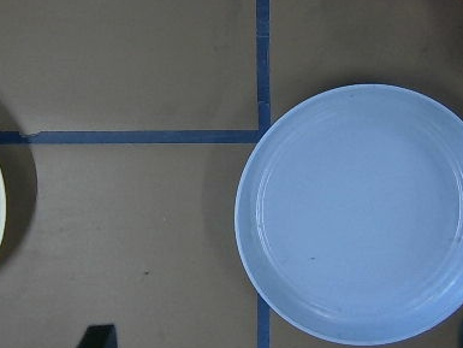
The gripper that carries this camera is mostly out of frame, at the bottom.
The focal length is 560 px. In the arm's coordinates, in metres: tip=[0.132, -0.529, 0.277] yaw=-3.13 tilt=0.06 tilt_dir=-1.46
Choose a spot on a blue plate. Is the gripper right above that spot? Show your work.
Blue plate: at (367, 211)
Spot straight below the gripper: (262, 194)
Offset right in the picture ≈ 0.084 m
Offset up in the picture ≈ -0.016 m
Picture right, in the arm's axes = (cos(yaw), sin(yaw)) = (cos(-3.13), sin(-3.13)) = (-1.000, -0.012)
Picture up, in the arm's axes = (-sin(yaw), cos(yaw)) = (0.012, -1.000)
Move = offset right * picture right + offset up * picture up = 0.084 * (-1.000, -0.012) + (-0.016) * (0.012, -1.000) = (-0.084, 0.015) m
Goal = tip + move = (0.132, -0.529) + (-0.084, 0.015) = (0.048, -0.514) m
Length of the move = sqrt((-0.084)^2 + 0.015^2) = 0.085 m
Lined up (within 0.02 m)? 0.085 >= 0.02, so no
